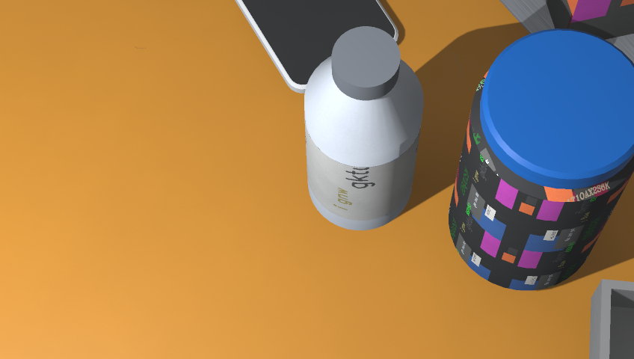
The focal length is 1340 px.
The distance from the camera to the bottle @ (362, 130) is 60.3 centimetres.
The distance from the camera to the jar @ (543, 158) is 55.6 centimetres.
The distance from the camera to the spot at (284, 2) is 74.7 centimetres.
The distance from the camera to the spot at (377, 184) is 64.7 centimetres.
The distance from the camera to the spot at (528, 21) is 74.9 centimetres.
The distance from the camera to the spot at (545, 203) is 57.3 centimetres.
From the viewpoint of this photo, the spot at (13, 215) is 70.9 centimetres away.
